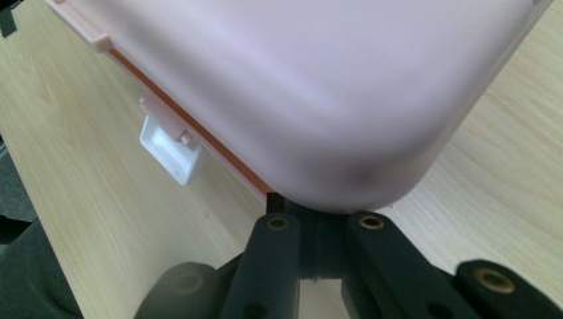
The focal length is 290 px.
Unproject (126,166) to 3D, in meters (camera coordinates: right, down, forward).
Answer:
(-0.159, 0.008, 0.296)

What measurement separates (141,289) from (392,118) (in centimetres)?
27.9

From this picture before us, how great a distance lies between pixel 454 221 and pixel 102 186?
0.329 m

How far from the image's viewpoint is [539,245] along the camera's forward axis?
21.0cm

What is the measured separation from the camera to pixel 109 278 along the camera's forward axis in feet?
0.890

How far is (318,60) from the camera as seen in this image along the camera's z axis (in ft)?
0.249

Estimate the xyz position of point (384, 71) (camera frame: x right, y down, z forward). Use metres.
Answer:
(0.027, -0.023, 0.074)

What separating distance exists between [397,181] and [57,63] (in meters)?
0.427

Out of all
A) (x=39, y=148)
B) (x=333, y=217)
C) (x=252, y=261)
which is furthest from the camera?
(x=39, y=148)

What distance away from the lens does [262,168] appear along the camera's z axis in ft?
0.284

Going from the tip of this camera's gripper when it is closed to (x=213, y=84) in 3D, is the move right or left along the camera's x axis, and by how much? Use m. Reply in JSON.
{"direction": "left", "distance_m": 0.028}

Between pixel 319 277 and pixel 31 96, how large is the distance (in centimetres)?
42.4

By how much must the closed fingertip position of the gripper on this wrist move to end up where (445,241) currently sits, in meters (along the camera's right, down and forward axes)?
(0.119, 0.058, 0.111)

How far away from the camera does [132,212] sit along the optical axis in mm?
283

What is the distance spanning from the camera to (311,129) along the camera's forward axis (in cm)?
7.2

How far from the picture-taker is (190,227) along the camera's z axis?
267mm

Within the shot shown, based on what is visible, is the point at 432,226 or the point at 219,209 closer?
the point at 432,226

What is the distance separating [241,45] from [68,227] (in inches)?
12.41

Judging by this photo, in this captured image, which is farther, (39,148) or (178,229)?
(39,148)

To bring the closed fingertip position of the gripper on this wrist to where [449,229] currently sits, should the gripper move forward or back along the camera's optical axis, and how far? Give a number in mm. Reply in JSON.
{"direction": "forward", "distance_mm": 112}

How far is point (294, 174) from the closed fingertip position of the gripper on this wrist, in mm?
33

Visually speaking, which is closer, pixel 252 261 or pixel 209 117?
pixel 252 261

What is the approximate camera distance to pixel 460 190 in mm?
229

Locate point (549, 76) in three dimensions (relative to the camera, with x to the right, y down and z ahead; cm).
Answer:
(21.6, -6.7, 23.1)

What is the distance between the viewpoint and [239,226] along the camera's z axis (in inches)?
10.18

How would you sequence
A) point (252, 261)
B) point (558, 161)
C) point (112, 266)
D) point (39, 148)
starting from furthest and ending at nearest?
point (39, 148) → point (112, 266) → point (558, 161) → point (252, 261)

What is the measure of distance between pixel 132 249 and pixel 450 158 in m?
0.296
